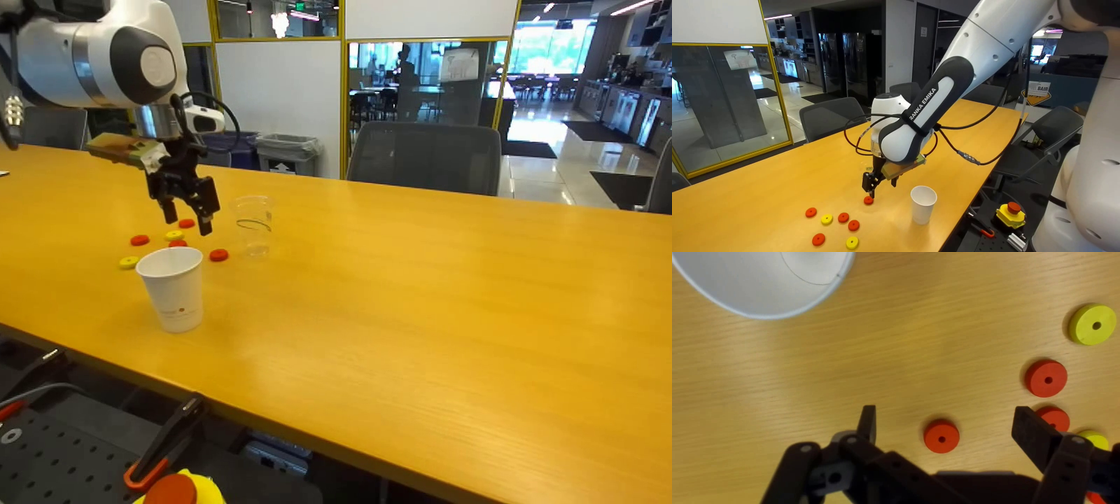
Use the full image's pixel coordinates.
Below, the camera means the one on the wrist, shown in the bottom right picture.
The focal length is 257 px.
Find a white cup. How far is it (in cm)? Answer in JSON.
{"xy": [759, 304], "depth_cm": 13.6}
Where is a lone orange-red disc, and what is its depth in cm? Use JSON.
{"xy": [942, 437], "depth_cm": 27.1}
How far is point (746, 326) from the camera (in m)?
0.231
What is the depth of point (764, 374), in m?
0.247
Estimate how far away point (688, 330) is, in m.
0.231
